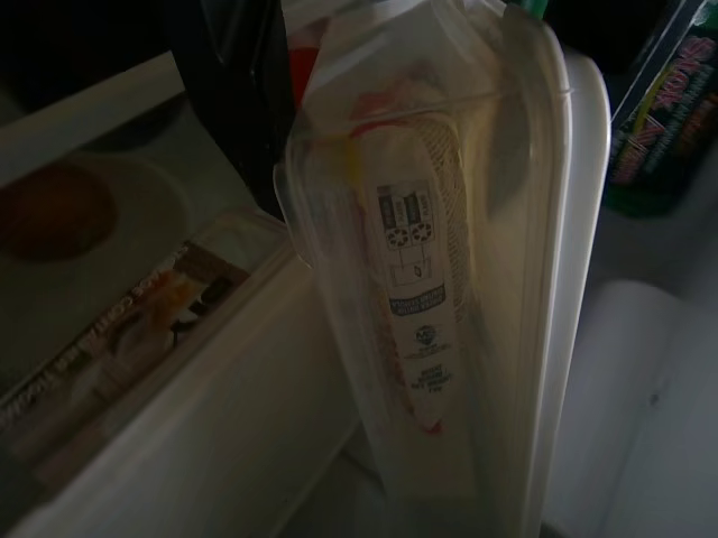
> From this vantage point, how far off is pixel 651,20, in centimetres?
6.2cm
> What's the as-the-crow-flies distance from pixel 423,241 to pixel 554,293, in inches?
0.7in
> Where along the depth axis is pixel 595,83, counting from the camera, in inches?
1.9in
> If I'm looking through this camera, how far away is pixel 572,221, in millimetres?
58mm
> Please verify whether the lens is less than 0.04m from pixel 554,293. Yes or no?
no
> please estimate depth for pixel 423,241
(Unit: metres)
0.062m
